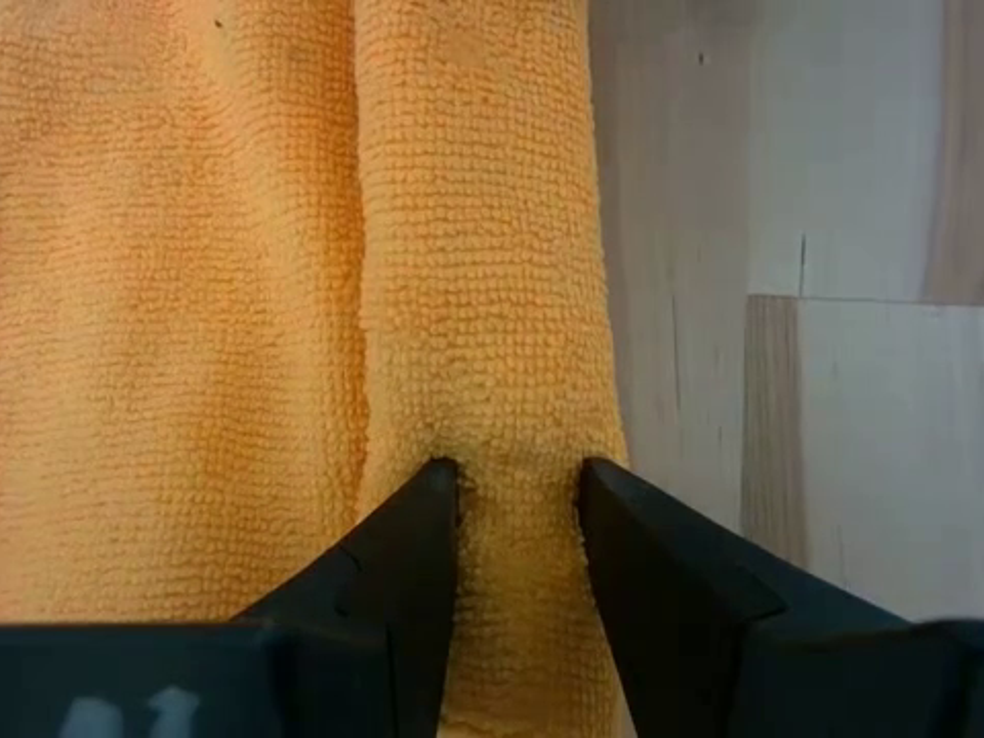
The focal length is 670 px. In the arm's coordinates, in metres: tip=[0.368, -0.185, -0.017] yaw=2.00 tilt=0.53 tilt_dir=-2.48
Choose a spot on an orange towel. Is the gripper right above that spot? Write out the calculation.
Orange towel: at (203, 306)
Spot straight below the gripper: (516, 492)
Offset right in the image ≈ -0.060 m
Offset up in the image ≈ 0.035 m
Image right, in the arm's axes = (cos(yaw), sin(yaw)) = (cos(2.00), sin(2.00)) = (-0.416, 0.909)
Image up, in the arm's axes = (-sin(yaw), cos(yaw)) = (-0.909, -0.416)
Move = offset right × image right + offset up × image up = -0.060 × (-0.416, 0.909) + 0.035 × (-0.909, -0.416) = (-0.007, -0.069) m
Target = tip + move = (0.368, -0.185) + (-0.007, -0.069) = (0.361, -0.254) m
Length of the move = √((-0.007)² + (-0.069)²) = 0.069 m
Lined up (within 0.02 m)? 0.069 ≥ 0.02, so no
